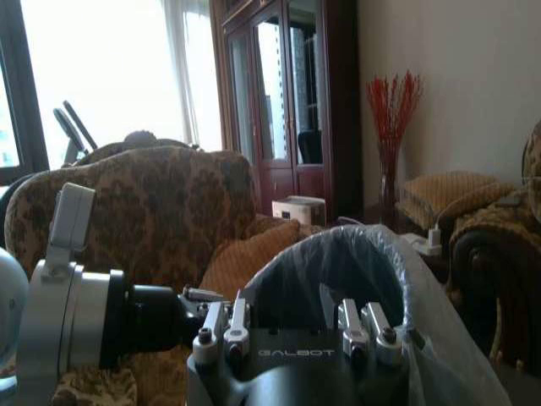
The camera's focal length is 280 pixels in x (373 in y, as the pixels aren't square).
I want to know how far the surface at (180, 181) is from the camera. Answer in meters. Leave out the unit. 1.22
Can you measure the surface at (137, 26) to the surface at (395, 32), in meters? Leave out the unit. 2.73
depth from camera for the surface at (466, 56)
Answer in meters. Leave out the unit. 1.73
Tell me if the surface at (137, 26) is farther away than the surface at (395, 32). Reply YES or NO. YES
